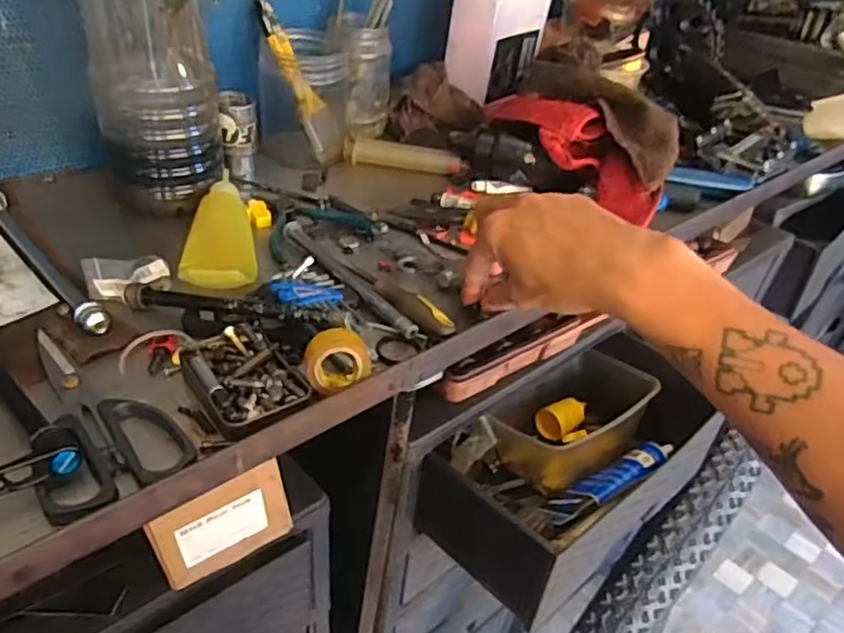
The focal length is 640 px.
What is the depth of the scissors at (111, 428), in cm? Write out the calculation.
Edge pixels: (51, 338), (51, 523)
Real span across the view ~ 11.5 cm
Span in pixels = 523 - 338 = 185 px
Depth = focal length * real span / span in pixels = 640 * 11.5 / 185 = 39.8 cm
